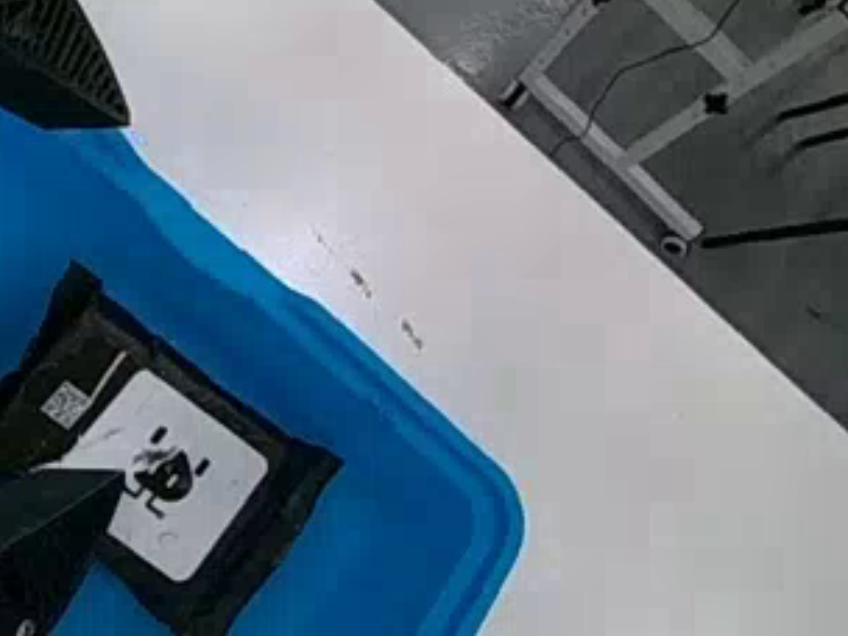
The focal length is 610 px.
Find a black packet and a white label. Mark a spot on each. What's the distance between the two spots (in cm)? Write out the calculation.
Black packet: at (90, 352), depth ≈ 23.2 cm
White label: at (193, 470), depth ≈ 23.5 cm
Difference across the image ≈ 6.0 cm
Depth difference = 23.5 - 23.2 = 0.3 cm
Straight-line distance = √(difference across the image² + depth difference²) = √(6.0² + 0.3²) = 6.0 cm
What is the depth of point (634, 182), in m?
1.264
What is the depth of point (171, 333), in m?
0.271
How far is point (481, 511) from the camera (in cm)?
22.2
